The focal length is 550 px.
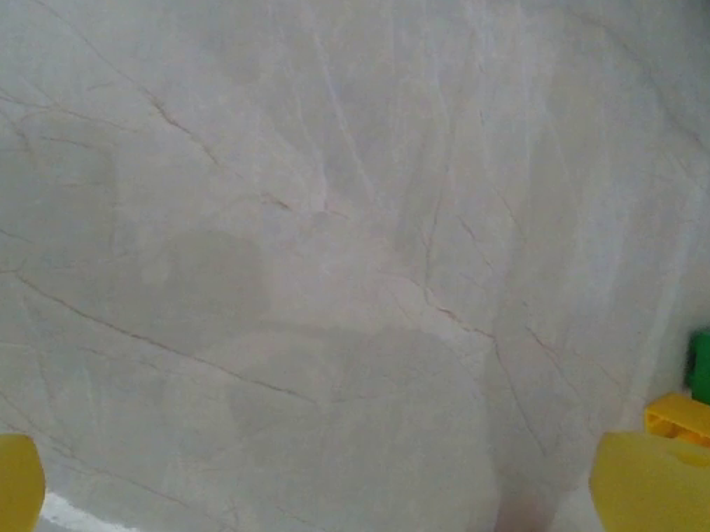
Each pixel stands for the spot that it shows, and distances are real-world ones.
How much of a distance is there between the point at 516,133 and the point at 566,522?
0.16 metres

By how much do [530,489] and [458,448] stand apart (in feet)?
0.15

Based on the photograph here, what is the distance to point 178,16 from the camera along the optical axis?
0.13 m

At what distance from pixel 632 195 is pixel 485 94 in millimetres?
84

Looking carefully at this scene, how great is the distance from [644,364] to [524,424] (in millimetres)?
69

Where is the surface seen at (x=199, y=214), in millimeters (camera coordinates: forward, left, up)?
(142, 41, 13)

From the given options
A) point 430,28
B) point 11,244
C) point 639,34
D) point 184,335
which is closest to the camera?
point 11,244

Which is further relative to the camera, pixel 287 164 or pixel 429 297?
pixel 429 297

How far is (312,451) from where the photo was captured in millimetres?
171

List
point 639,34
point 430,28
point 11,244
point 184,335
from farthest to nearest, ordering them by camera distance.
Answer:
point 639,34 > point 430,28 > point 184,335 > point 11,244

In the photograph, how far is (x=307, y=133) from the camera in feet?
0.50

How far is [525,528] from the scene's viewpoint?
22.5 cm

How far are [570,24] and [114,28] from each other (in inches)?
5.94

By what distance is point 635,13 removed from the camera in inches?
8.17

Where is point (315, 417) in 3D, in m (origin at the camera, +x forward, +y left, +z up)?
(0.169, 0.012, -0.047)

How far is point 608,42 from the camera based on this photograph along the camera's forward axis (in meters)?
0.20

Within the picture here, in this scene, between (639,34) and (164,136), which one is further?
(639,34)

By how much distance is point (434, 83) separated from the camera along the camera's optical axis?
17.1 cm

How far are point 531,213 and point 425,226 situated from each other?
4.6 centimetres

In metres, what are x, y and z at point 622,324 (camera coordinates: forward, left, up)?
(0.233, -0.109, -0.024)

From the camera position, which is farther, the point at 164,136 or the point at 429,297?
the point at 429,297

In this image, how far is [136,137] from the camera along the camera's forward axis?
131 millimetres

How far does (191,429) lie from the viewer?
150 mm
